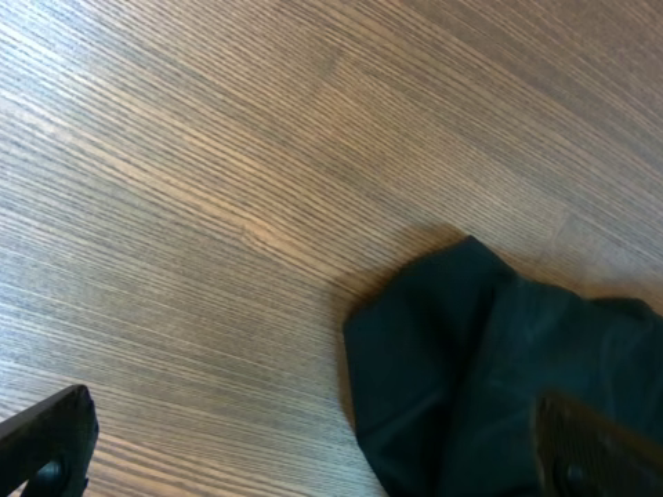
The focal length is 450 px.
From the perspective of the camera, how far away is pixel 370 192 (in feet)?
0.750

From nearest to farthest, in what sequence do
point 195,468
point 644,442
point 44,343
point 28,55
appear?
point 644,442, point 28,55, point 44,343, point 195,468

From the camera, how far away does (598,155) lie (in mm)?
260

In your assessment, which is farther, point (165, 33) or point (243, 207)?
point (243, 207)

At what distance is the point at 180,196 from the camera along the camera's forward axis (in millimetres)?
204

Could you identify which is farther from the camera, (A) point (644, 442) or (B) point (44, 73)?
(B) point (44, 73)

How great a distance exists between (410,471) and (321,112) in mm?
212

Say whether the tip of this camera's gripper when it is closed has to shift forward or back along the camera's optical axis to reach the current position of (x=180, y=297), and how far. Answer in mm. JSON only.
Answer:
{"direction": "forward", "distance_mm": 121}

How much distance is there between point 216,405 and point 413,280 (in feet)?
0.410

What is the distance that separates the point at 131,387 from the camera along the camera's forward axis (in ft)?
0.726

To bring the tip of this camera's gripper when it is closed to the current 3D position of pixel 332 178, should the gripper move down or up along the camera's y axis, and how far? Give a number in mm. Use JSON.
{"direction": "up", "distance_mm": 68}

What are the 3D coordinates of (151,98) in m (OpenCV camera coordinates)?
(-0.078, -0.065, 0.190)

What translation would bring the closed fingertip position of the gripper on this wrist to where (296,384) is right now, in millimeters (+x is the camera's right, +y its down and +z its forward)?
(-15, 41, 151)

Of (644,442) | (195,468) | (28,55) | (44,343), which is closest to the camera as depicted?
(644,442)

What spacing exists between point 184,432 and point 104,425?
0.040 meters

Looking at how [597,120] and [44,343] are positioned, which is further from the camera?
[597,120]

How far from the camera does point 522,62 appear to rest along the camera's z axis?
23.2 cm

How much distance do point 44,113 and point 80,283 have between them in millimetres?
75

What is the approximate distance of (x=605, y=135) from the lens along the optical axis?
25.8 cm

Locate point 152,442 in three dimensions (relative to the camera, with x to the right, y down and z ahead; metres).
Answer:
(-0.095, 0.103, 0.232)

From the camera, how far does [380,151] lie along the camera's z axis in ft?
0.735

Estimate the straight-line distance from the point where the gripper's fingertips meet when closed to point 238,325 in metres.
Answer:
0.140

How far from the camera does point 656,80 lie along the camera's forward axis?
0.844 ft

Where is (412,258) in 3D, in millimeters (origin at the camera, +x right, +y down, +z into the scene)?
(43, 6, 245)

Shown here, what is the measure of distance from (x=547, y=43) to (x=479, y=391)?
0.627ft

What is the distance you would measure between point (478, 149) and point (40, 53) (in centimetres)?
20.6

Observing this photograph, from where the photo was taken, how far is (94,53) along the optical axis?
0.590 ft
